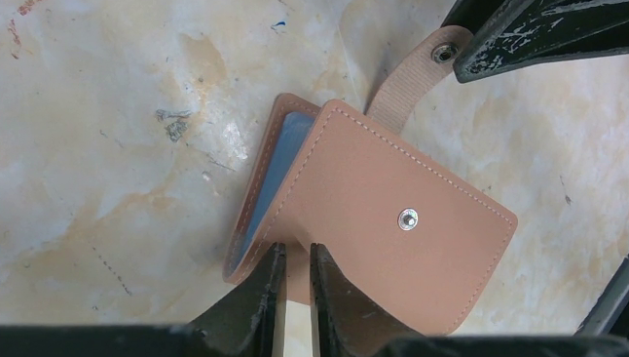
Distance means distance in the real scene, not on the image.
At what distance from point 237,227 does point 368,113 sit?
0.250 ft

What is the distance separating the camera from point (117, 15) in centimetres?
13.8

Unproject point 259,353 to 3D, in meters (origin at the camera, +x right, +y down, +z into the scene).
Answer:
(-0.009, 0.028, 0.065)

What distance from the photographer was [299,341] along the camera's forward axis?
17.9cm

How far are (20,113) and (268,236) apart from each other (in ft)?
0.285

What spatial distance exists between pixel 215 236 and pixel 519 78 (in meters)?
0.189

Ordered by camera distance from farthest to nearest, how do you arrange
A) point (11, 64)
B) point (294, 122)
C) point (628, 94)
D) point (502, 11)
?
point (628, 94) > point (294, 122) > point (502, 11) > point (11, 64)

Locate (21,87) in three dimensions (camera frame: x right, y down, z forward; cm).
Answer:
(-9.0, -2.8, 12.6)

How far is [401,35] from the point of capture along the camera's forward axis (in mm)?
198

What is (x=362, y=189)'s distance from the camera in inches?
6.18

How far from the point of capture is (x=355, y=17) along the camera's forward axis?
18.5cm

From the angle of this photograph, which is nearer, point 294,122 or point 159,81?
point 159,81

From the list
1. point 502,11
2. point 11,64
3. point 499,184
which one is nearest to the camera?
point 11,64

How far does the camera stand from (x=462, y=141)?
22.1 centimetres

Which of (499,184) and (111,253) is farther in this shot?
(499,184)

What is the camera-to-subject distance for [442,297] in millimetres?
179

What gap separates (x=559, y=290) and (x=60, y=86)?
29.7 centimetres

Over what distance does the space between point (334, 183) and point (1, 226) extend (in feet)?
0.356

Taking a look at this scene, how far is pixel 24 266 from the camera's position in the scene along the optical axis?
5.03 inches

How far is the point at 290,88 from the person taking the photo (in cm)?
17.1

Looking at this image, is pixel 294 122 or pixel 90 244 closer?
pixel 90 244

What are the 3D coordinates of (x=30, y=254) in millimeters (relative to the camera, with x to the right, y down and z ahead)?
(-90, 24, 128)

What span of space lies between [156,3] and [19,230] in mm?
87
